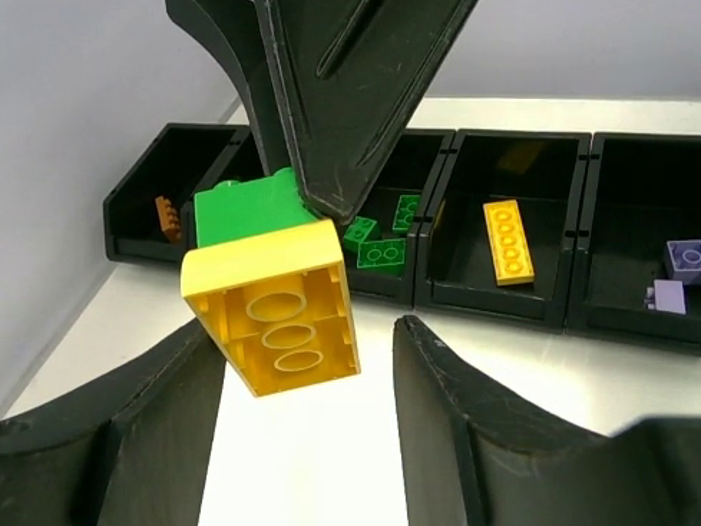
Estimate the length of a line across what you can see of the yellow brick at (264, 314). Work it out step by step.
True size: about 3.2 cm
Opposite edges: (206, 328), (348, 295)
Size in the image = sqrt((348 - 206)^2 + (328 - 295)^2) = 146 px
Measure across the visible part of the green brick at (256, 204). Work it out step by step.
True size: about 2.5 cm
Opposite edges: (195, 218), (299, 195)
Size in the image = sqrt((299 - 195)^2 + (218 - 195)^2) = 107 px
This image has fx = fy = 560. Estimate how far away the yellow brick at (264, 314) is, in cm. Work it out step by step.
Depth = focal length * true size / size in the image = 560 * 3.2 / 146 = 12.3 cm
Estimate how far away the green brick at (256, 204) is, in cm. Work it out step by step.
Depth = focal length * true size / size in the image = 560 * 2.5 / 107 = 13.1 cm
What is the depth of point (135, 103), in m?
0.69
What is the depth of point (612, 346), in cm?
43.4
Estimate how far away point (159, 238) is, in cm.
65.7
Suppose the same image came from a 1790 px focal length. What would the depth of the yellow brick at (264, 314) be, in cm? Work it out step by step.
Depth = focal length * true size / size in the image = 1790 * 3.2 / 146 = 39.2 cm
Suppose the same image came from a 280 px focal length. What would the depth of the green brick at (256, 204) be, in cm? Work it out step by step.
Depth = focal length * true size / size in the image = 280 * 2.5 / 107 = 6.5 cm
